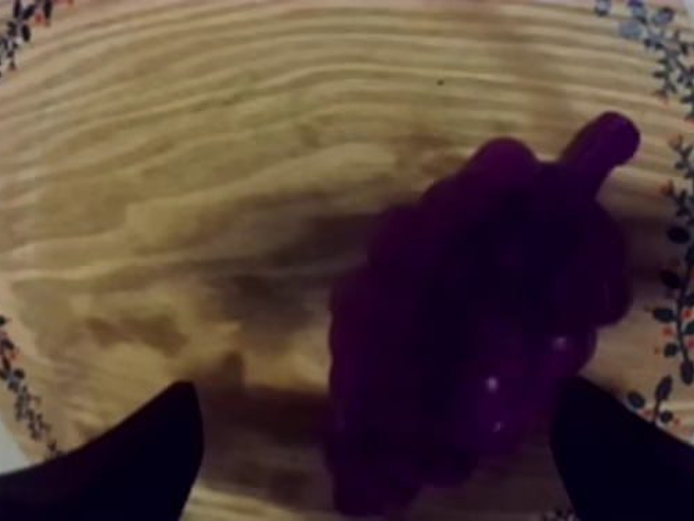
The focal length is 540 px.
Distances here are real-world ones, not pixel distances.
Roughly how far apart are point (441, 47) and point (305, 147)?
0.054 metres

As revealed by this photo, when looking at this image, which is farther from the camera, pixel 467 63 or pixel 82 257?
pixel 82 257

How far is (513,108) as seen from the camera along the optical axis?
15.3 cm

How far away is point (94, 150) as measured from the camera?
188 millimetres

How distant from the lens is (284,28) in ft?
0.528

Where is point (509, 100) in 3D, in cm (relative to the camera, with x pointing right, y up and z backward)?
(4.9, 4.9, -15.2)

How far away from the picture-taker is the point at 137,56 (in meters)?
0.174

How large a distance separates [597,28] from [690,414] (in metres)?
0.140

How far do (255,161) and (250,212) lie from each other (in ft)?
0.058

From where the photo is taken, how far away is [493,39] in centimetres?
14.8

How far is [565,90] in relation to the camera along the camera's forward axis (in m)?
0.147

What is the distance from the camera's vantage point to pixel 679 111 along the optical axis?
140 millimetres

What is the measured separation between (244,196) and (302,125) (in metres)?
0.032

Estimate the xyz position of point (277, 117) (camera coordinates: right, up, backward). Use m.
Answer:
(-0.023, 0.047, -0.170)

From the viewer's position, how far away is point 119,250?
0.649 feet

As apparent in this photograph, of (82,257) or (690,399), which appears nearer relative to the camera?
(690,399)

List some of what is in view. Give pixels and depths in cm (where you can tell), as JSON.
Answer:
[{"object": "board", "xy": [179, 168], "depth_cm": 18.3}, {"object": "grapes", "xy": [484, 320]}]

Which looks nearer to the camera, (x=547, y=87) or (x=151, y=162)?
(x=547, y=87)
